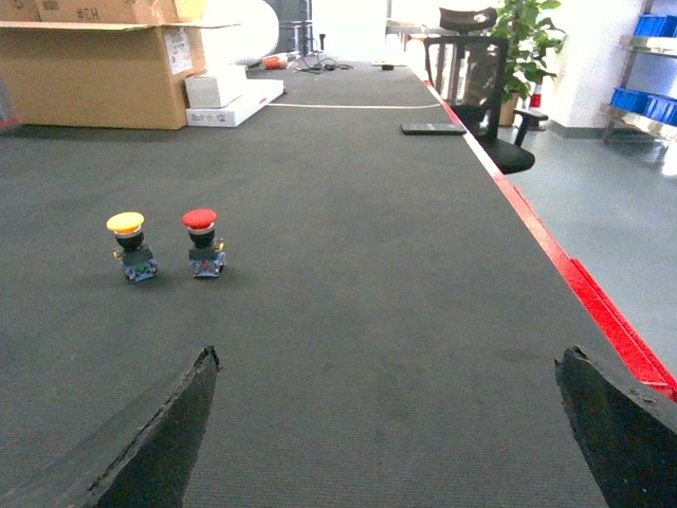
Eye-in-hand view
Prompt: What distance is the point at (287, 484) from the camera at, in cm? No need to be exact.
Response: Around 30 cm.

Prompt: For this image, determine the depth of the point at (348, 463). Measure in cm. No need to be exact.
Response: I'd estimate 31 cm.

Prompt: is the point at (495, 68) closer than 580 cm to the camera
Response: Yes

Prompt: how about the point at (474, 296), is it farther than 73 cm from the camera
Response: No

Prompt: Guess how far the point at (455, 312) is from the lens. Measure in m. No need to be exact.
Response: Estimated at 0.47 m.

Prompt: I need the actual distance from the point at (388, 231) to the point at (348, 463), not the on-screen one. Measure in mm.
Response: 390 mm or so.

